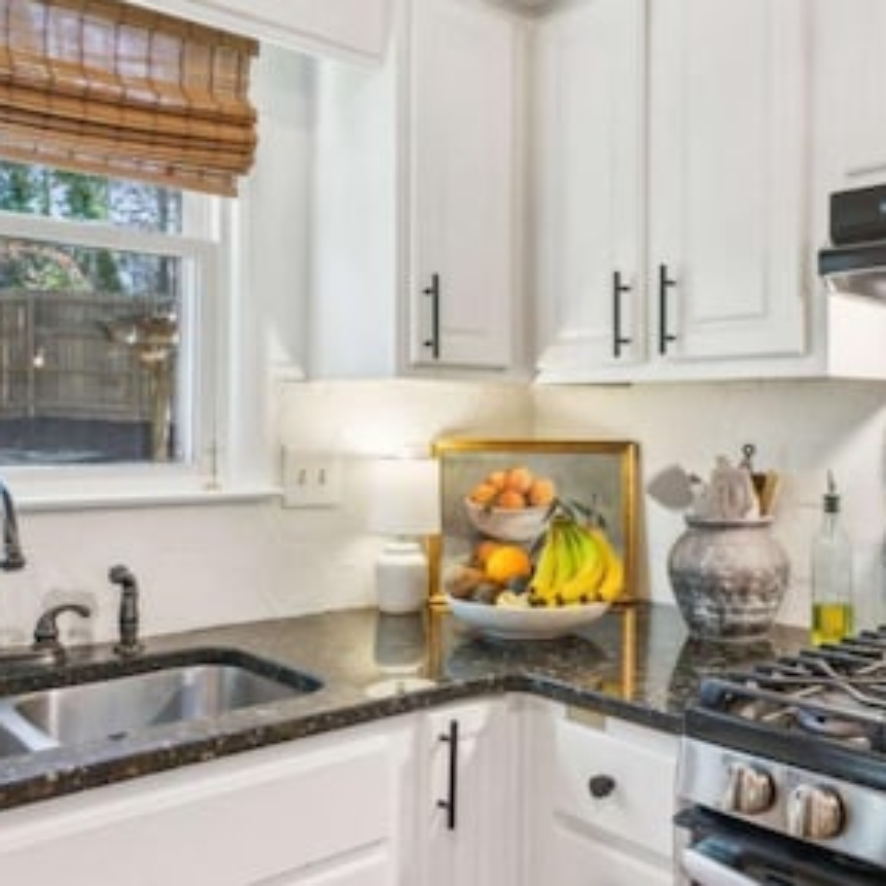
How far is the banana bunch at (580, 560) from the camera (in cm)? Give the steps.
Edges: (528, 579), (625, 579)
Physical span ≈ 19.4 cm
Apparent span = 625 - 528 = 97 px
Focal length ≈ 1030 px
Depth = focal length · physical span / apparent span = 1030 · 19.4 / 97 = 206.0 cm
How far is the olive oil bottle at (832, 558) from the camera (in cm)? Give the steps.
Edges: (832, 474), (832, 642)
Physical span ≈ 30.2 cm
Apparent span = 642 - 474 = 168 px
Depth = focal length · physical span / apparent span = 1030 · 30.2 / 168 = 185.2 cm
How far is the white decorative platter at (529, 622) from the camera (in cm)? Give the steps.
Edges: (447, 609), (607, 612)
Physical span ≈ 29.5 cm
Apparent span = √((607 - 447)² + (612 - 609)²) = 160 px
Depth = focal length · physical span / apparent span = 1030 · 29.5 / 160 = 189.9 cm
